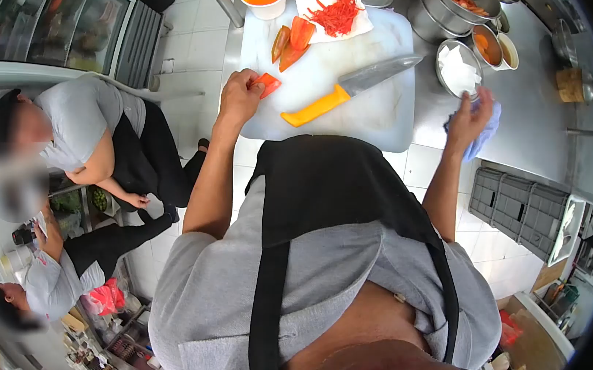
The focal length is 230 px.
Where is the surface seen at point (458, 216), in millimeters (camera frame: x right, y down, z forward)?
(1255, 257, 1388)

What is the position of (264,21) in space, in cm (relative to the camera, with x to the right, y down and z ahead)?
(-6.5, -35.9, 39.7)

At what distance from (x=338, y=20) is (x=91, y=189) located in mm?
1816

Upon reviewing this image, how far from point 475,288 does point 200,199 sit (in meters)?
0.422

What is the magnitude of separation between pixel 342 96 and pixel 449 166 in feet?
0.817

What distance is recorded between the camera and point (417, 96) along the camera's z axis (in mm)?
457

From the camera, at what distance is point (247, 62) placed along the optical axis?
16.55 inches

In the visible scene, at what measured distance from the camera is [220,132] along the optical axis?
36.4cm

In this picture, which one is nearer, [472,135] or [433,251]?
[433,251]

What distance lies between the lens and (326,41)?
15.93 inches

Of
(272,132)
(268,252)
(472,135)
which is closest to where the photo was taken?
(268,252)

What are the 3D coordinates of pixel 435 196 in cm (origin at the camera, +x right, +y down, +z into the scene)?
(27.1, 2.6, 37.8)

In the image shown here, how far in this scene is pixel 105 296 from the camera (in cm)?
93.2

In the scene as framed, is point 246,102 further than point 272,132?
No

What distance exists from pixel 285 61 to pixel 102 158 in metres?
0.617

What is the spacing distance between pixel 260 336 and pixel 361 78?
0.468 metres

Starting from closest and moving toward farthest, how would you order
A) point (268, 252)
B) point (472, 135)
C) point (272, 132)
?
point (268, 252)
point (472, 135)
point (272, 132)

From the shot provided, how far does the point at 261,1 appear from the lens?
357 mm

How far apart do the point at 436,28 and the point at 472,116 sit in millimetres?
266

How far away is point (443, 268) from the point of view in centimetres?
18.1

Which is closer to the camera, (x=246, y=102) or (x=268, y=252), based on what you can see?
(x=268, y=252)

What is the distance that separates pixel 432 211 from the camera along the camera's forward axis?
15.06 inches

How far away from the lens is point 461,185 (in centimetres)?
133.1
